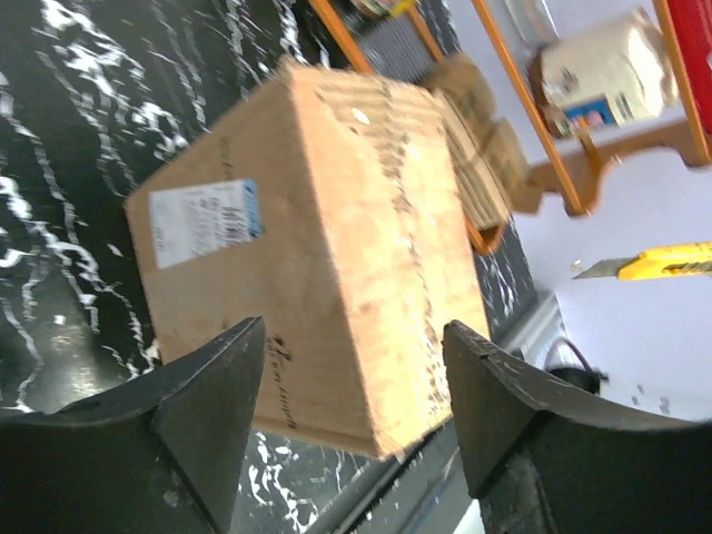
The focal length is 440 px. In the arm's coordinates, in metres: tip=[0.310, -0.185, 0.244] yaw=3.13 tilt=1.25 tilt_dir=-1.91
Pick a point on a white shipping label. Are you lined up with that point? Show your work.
White shipping label: pixel (205, 223)
Where the gripper would land if lowered vertically: (128, 351)
Error right in the image ≈ -0.004 m
Error up in the image ≈ 0.067 m
Image right, in the arm's axes = (cos(yaw), sin(yaw)) = (cos(3.13), sin(3.13)) = (-1.000, 0.012)
Image up, in the arm's axes = (-sin(yaw), cos(yaw)) = (-0.012, -1.000)
Move = error right · image right + error up · image up = -0.004 · (-1.000, 0.012) + 0.067 · (-0.012, -1.000) = (0.003, -0.067) m
Goal = tip + move = (0.310, -0.185) + (0.003, -0.067) = (0.313, -0.252) m
Distance to move = √(0.003² + (-0.067)²) = 0.067 m
Lined up (within 0.02 m)? 0.067 ≥ 0.02, so no
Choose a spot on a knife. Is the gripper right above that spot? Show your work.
Knife: pixel (668, 260)
Where the gripper would land if lowered vertically: (128, 351)
Error right in the image ≈ 0.126 m
Error up in the image ≈ 0.035 m
Image right, in the arm's axes = (cos(yaw), sin(yaw)) = (cos(3.13), sin(3.13)) = (-1.000, 0.012)
Image up, in the arm's axes = (-sin(yaw), cos(yaw)) = (-0.012, -1.000)
Move = error right · image right + error up · image up = 0.126 · (-1.000, 0.012) + 0.035 · (-0.012, -1.000) = (-0.126, -0.033) m
Goal = tip + move = (0.310, -0.185) + (-0.126, -0.033) = (0.184, -0.218) m
Distance to move = √((-0.126)² + (-0.033)²) = 0.130 m
Lined up (within 0.02 m)? 0.130 ≥ 0.02, so no
